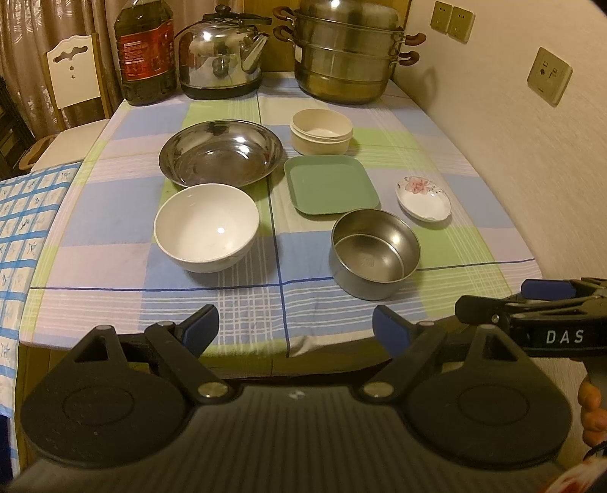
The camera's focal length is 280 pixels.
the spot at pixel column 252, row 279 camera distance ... 35 cm
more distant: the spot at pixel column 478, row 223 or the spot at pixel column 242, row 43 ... The spot at pixel column 242, row 43
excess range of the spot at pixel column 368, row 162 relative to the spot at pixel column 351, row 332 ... 20 cm
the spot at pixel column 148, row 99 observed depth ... 60 cm
